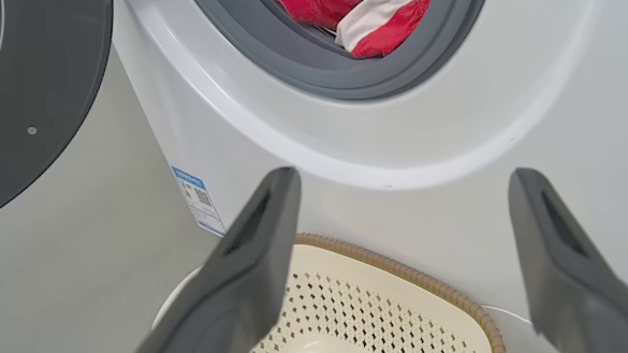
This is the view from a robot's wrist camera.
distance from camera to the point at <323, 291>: 586mm.
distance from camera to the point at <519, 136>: 328mm.
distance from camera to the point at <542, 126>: 309mm.
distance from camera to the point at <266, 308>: 90mm.
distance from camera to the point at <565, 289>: 75mm.
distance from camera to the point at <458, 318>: 459mm.
